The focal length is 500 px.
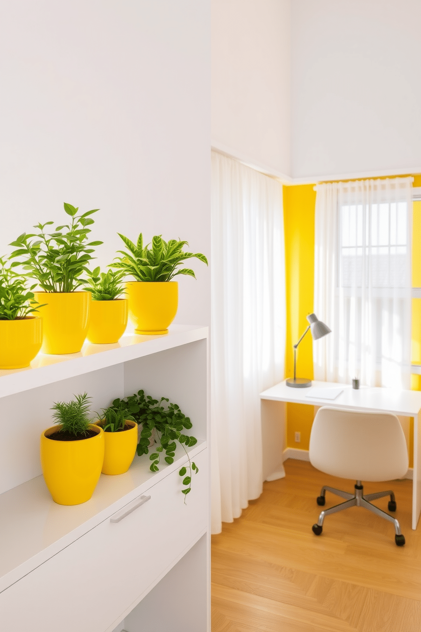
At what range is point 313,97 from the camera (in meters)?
3.87

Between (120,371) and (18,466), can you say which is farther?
(120,371)

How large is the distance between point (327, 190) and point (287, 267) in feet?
2.23

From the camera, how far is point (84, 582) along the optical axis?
1.12 meters

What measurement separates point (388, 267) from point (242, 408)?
5.16 feet

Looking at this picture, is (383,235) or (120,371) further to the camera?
(383,235)

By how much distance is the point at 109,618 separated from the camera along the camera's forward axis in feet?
3.97

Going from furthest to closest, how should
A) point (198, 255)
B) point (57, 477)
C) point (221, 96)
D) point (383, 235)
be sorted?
point (383, 235) → point (221, 96) → point (198, 255) → point (57, 477)

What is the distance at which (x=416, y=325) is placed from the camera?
3.73m

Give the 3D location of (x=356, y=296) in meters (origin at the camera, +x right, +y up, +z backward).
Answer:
(1.12, 0.15, -3.84)

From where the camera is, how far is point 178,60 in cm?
186

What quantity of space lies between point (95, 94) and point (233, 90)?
1.77 metres

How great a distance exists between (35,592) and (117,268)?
0.85m

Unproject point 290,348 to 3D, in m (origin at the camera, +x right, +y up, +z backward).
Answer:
(0.68, -0.27, -4.22)

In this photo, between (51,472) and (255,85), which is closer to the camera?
(51,472)

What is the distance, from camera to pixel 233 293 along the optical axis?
3080 millimetres

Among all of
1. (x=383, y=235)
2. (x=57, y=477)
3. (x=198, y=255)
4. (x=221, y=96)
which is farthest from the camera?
(x=383, y=235)

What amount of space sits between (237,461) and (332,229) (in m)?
1.92

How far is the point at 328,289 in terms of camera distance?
3.94 m

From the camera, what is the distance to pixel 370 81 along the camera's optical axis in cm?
366

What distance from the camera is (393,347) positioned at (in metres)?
3.72

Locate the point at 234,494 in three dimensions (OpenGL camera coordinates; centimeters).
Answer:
(15, -112, -313)

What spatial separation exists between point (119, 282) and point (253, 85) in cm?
246
